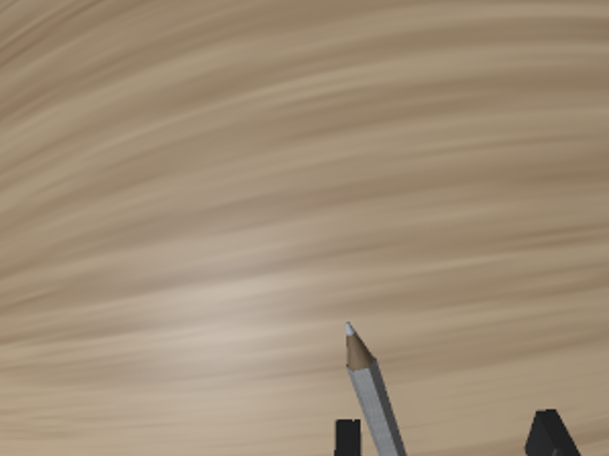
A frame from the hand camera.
Prompt: distance from camera to the pencil at <383, 430>, in mm?
Response: Somewhere near 140 mm.

Prompt: distance from camera to the spot at <286, 200>, in mm?
Response: Somewhere near 134 mm.

Prompt: distance from camera to the spot at <552, 253>, in mm?
Response: Somewhere near 125 mm.

Prompt: distance from camera to the spot at <161, 112>, in mm?
Response: Somewhere near 132 mm.

Prompt: distance from camera to the spot at <53, 220>, in mm?
Response: Somewhere near 147 mm.

